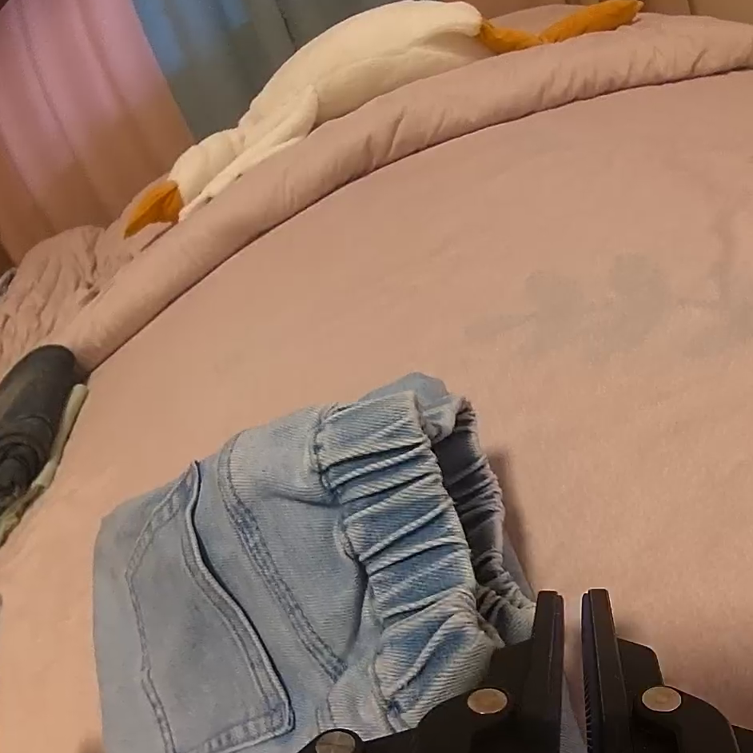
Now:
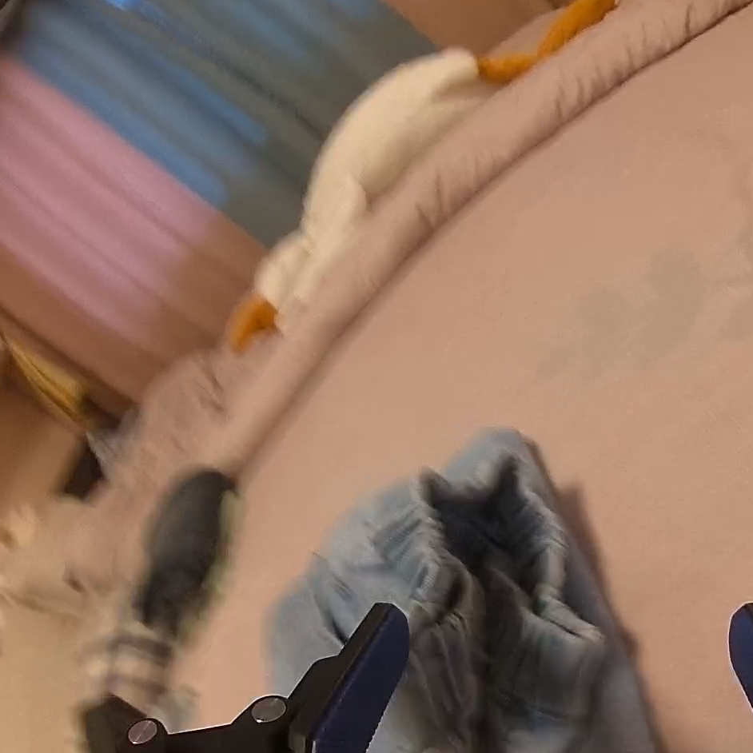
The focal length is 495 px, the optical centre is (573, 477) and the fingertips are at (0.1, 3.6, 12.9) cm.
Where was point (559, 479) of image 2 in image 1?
[484, 445]
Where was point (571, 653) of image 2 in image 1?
[519, 630]
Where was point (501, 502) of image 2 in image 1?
[442, 453]
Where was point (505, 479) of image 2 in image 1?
[455, 429]
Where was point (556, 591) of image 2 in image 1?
[501, 562]
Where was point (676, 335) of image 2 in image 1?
[634, 338]
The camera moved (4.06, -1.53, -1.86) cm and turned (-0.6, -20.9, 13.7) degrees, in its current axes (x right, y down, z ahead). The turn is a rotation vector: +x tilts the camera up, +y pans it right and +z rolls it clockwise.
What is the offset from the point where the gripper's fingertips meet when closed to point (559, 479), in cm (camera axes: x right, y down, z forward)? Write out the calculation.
Same point in image 1: (484, 445)
Lens distortion: small
Corrected for the turn = (484, 445) rotated by (0.6, 20.9, -13.7) degrees = (659, 440)
Disparity in x = 659 − 559 = 100 px
Pixels from centre = 659 − 573 = 86 px
Depth = (focal length × move right − pixels from centre × move ahead) / disparity = (495 × 4.06 − 86 × (-1.86)) / 100 = (2009.7 − (-159.96)) / 100 = 2169.66 / 100 = 21.7 cm
Right of the camera = (x − centre x) × depth / focal length = (559 − 573) × 21.7 / 495 = -0.6 cm
Down from the camera = (y − centre y) × depth / focal length = (479 − 477) × 21.7 / 495 = 0.1 cm
Offset = (right, down, depth) − fingertips = (-0.6, 0.1, 21.7) − (0.1, 3.6, 12.9) = (-0.7, -3.5, 8.8) cm
Would closing now pinch that exact spot? no
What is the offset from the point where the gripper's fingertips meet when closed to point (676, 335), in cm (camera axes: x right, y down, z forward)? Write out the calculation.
Same point in image 1: (634, 338)
Lens distortion: small
Corrected for the turn = (634, 338) rotated by (0.6, 20.9, -13.7) degrees = (792, 282)
Disparity in x = 792 − 676 = 116 px
Pixels from centre = 792 − 573 = 219 px
Depth = (focal length × move right − pixels from centre × move ahead) / disparity = (495 × 4.06 − 219 × (-1.86)) / 116 = (2009.7 − (-407.34)) / 116 = 2417.04 / 116 = 20.8 cm
Right of the camera ≈ 4.5 cm
Down from the camera ≈ -6.3 cm
Offset = (right, down, depth) − fingertips = (4.5, -6.3, 20.8) − (0.1, 3.6, 12.9) = (4.4, -9.9, 7.9) cm
Would closing now pinch that exact spot? no
